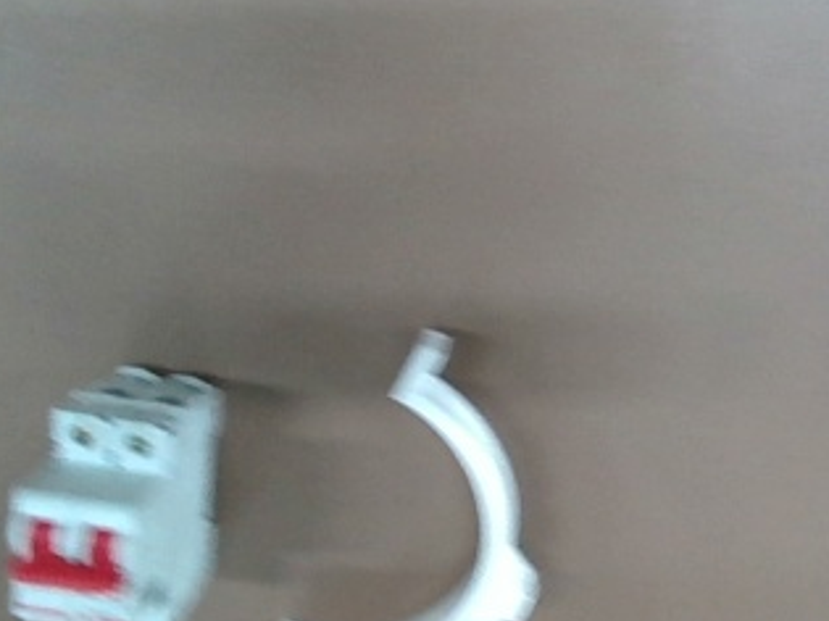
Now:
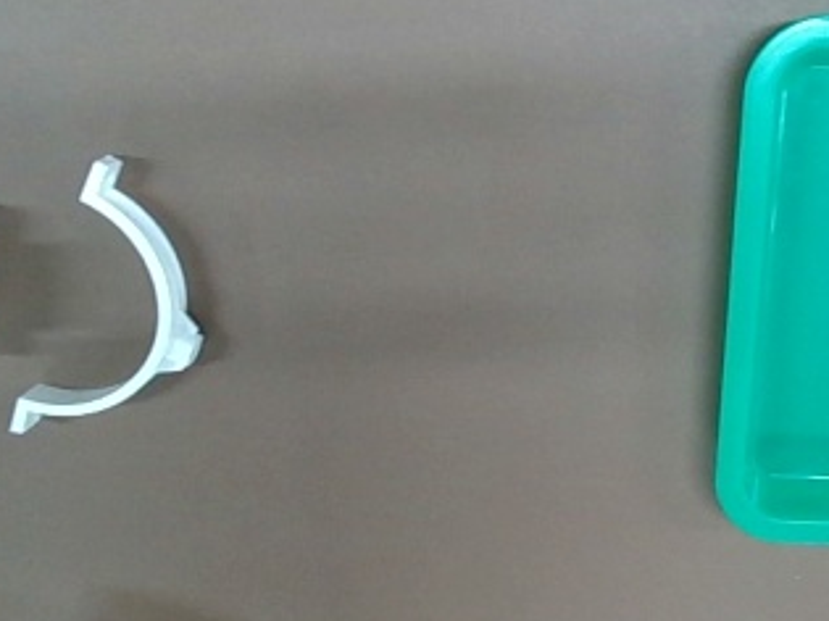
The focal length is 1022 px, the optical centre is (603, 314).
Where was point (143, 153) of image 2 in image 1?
[479, 328]
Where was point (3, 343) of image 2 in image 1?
[244, 567]
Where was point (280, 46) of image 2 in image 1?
[700, 189]
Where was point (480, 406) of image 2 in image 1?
out of view
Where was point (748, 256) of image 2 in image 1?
out of view
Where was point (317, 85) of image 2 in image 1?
[744, 246]
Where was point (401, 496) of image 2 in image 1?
out of view
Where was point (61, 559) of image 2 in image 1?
out of view
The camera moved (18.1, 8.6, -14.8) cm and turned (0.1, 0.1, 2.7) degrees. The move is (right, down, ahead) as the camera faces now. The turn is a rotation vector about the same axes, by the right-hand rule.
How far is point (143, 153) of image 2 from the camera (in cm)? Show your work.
In image 1: (479, 328)
Lens distortion: small
Corrected for the turn = (479, 328) rotated by (-0.1, -0.1, -2.7) degrees = (478, 336)
Disparity in x = 478 - 143 = 335 px
Pixels from centre = 478 - 603 = -125 px
Depth = (focal length × move right - pixels from centre × move ahead) / disparity = (1022 × 18.1 - (-125) × (-14.8)) / 335 = (18498.2 - 1850) / 335 = 16648.2 / 335 = 49.7 cm
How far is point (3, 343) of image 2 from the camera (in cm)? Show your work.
In image 1: (244, 567)
Lens distortion: small
Corrected for the turn = (244, 567) rotated by (-0.1, -0.1, -2.7) degrees = (254, 586)
Disparity in x = 254 - 3 = 251 px
Pixels from centre = 254 - 603 = -349 px
Depth = (focal length × move right - pixels from centre × move ahead) / disparity = (1022 × 18.1 - (-349) × (-14.8)) / 251 = (18498.2 - 5165.2) / 251 = 13333 / 251 = 53.1 cm
